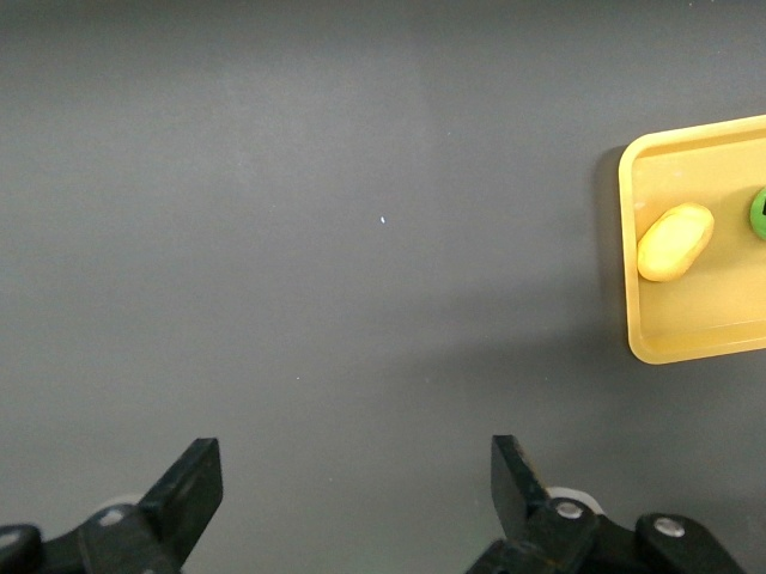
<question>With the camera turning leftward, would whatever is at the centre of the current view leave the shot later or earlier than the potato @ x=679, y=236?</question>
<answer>Later.</answer>
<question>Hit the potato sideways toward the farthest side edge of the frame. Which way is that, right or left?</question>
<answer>Left.</answer>
